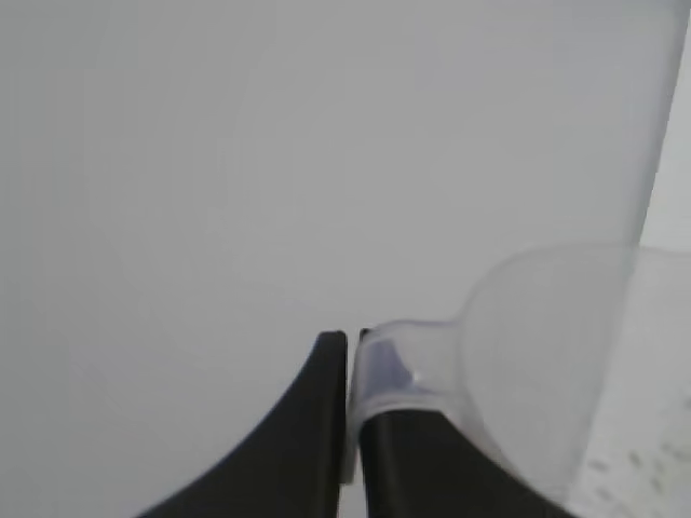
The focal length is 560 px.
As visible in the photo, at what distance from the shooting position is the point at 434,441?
0.079 m

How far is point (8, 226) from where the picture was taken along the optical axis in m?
0.374

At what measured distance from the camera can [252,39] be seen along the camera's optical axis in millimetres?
385

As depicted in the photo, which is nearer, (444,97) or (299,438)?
(299,438)

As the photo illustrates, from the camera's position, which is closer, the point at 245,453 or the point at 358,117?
the point at 245,453

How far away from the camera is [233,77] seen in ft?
1.261

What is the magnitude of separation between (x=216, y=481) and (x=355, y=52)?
0.360 m

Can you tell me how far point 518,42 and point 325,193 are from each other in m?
0.181

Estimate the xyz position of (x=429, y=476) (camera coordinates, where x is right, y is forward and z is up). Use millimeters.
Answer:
(10, 70, -29)

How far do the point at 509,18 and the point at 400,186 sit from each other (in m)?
0.145

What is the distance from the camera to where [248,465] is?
7.2cm

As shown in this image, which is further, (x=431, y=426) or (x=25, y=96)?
(x=25, y=96)

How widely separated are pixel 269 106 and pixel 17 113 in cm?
16.3

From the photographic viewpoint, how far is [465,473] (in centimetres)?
7.1

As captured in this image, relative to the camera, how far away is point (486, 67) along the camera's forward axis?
0.408m

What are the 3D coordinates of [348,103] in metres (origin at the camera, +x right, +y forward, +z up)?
(-0.003, 0.389, 0.099)

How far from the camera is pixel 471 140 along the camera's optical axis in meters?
0.416

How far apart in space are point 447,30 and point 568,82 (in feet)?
0.354

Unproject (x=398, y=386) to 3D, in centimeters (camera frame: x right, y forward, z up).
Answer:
(0.8, 9.6, -2.5)

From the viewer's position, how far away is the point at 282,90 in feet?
1.261

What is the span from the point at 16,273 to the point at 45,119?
0.105 meters
